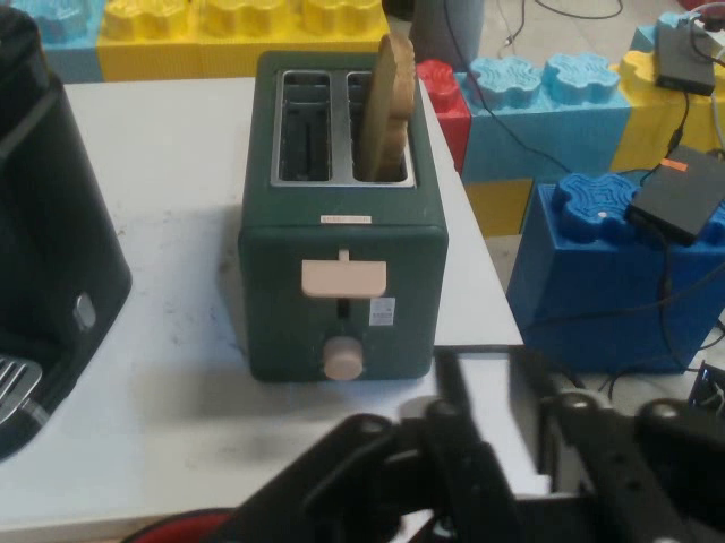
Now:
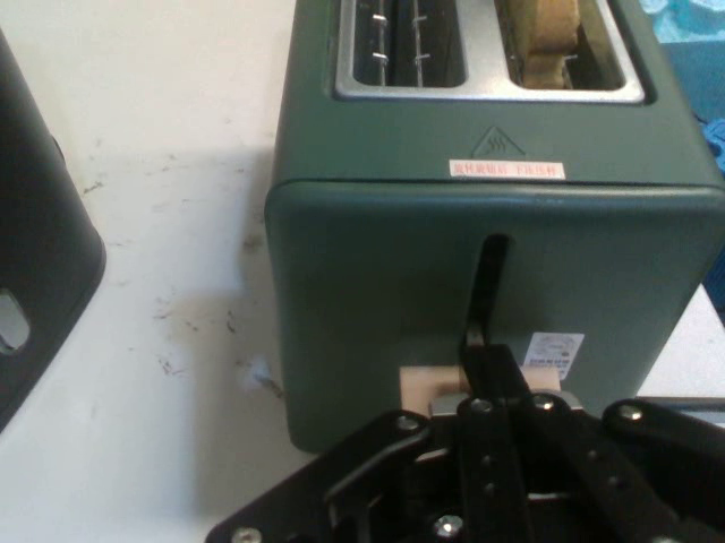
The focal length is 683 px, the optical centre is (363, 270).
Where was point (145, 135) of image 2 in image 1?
[150, 199]
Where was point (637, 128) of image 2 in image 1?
[408, 199]
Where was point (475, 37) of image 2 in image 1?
[338, 156]
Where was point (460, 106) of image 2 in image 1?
[327, 190]
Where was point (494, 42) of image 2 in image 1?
[348, 158]
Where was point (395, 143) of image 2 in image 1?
[297, 208]
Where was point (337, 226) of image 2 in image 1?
[270, 246]
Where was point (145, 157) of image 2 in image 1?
[151, 214]
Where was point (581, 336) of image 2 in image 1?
[394, 299]
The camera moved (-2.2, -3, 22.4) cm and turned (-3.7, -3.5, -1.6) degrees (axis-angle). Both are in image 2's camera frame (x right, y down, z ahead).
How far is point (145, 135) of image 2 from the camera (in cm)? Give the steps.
Match in image 1: (150, 199)
Lens distortion: small
Corrected for the turn = (150, 199) rotated by (3.7, 3.5, 1.6) degrees = (196, 150)
Shift in x = 196 - 145 = 51 px
Pixels from centre = 196 - 363 = -167 px
Depth = (focal length * move right - pixels from centre * move ahead) / shift = (683 * (-2.2) - (-167) * 22.4) / 51 = (-1502.6 - (-3740.8)) / 51 = 2238.2 / 51 = 43.9 cm
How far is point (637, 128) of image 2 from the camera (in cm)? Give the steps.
Match in image 1: (408, 199)
Lens distortion: small
Corrected for the turn = (408, 199) rotated by (3.7, 3.5, 1.6) degrees = (453, 155)
Shift in x = 453 - 637 = -184 px
Pixels from centre = 453 - 363 = 90 px
Depth = (focal length * move right - pixels from centre * move ahead) / shift = (683 * (-2.2) - 90 * 22.4) / (-184) = (-1502.6 - 2016) / (-184) = -3518.6 / (-184) = 19.1 cm
